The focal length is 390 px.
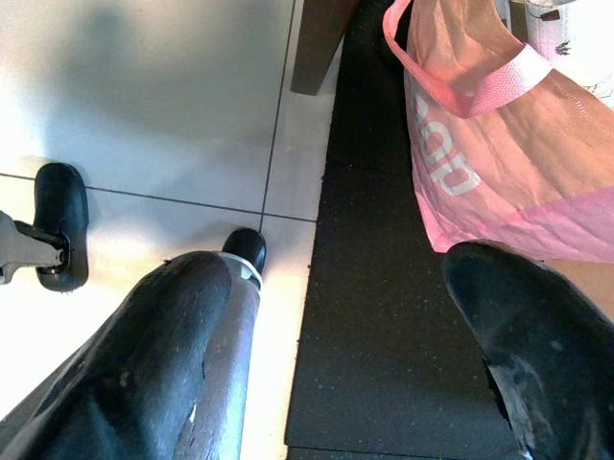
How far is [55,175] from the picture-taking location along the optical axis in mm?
583

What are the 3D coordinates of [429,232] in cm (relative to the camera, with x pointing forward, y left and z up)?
(62.8, -19.7, -1.2)

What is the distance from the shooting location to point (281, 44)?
619 millimetres

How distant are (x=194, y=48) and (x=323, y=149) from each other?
0.843ft

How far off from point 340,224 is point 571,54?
0.444 m

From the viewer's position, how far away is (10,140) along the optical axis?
1.890 feet

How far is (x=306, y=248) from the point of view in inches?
25.32

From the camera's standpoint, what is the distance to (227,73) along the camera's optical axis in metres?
0.612

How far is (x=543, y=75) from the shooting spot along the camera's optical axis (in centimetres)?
24.3

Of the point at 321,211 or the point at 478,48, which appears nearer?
the point at 478,48

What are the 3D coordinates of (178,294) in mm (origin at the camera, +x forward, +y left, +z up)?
(74, 24, -13)

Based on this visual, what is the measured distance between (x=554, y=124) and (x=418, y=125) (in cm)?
21.2

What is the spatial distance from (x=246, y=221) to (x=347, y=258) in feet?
0.596

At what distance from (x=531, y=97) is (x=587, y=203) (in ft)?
0.297

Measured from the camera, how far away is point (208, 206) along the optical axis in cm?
60.7

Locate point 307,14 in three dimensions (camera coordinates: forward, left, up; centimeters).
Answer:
(35.1, 0.0, 19.1)

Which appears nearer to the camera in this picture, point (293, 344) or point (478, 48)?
point (478, 48)

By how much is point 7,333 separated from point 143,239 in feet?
0.860

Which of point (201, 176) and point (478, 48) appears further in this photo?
point (201, 176)

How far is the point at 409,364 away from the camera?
26.68 inches

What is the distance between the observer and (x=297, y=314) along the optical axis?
65.1 centimetres
